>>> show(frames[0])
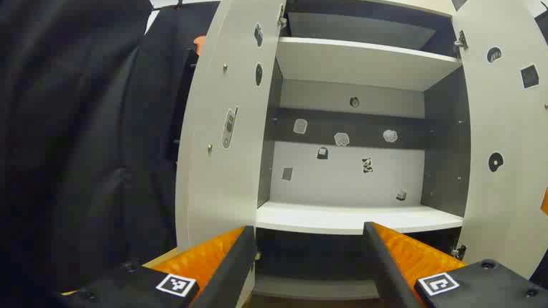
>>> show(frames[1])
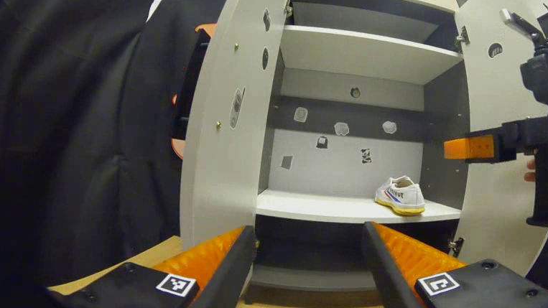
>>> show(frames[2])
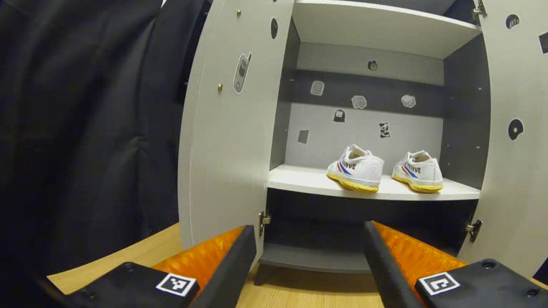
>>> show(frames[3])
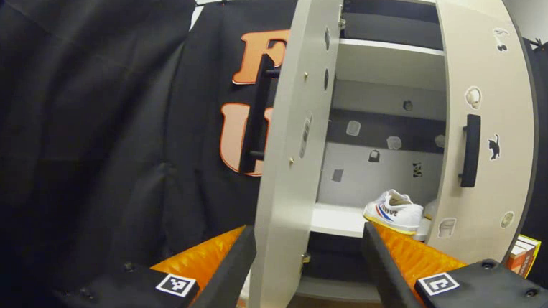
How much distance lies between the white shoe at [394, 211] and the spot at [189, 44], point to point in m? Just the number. 1.208
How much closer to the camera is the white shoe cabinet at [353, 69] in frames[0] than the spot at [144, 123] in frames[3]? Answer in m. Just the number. 0.279
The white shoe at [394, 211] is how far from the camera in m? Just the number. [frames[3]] 0.409
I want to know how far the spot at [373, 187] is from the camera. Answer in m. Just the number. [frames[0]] 0.697
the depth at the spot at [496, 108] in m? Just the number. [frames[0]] 0.299
